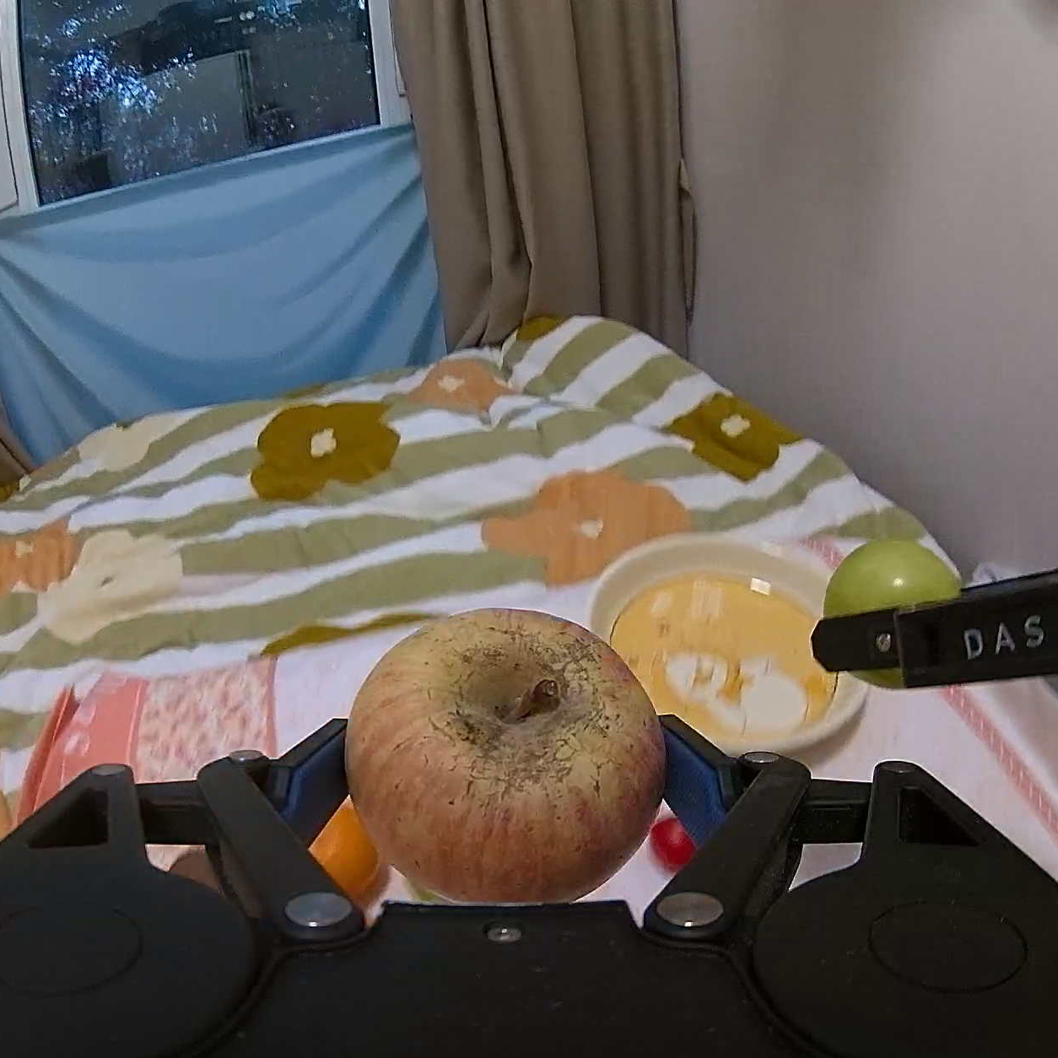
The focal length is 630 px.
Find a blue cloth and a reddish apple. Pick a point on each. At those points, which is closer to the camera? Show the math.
Blue cloth: at (204, 278), depth ≈ 123.1 cm
Reddish apple: at (505, 754), depth ≈ 11.2 cm
Compare the depths: 11.2 < 123.1
Answer: reddish apple
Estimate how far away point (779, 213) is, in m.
1.038
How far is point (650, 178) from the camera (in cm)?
124.7
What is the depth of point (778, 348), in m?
1.214
